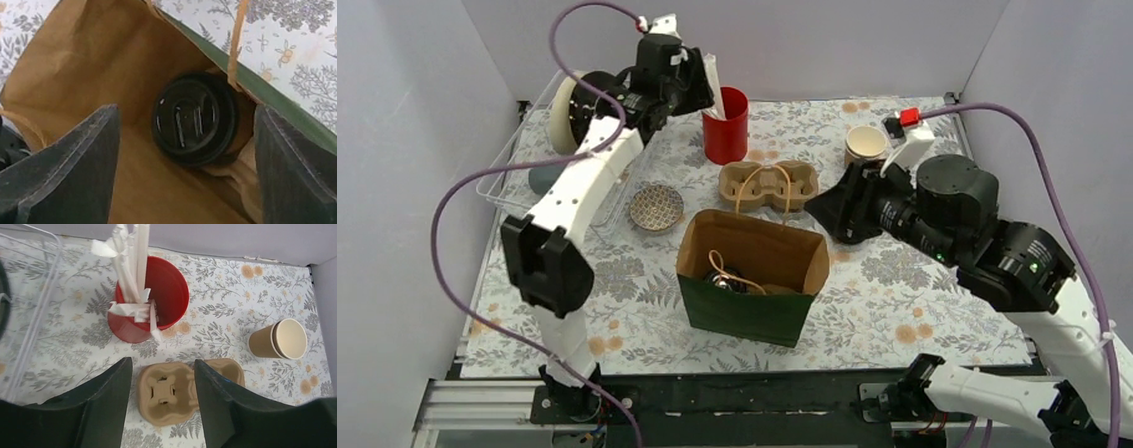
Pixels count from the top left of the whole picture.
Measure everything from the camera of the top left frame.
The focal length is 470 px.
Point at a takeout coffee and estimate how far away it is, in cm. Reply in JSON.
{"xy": [195, 117], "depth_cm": 42.3}
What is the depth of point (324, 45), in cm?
51.7
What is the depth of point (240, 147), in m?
0.457
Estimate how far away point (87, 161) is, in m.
0.102
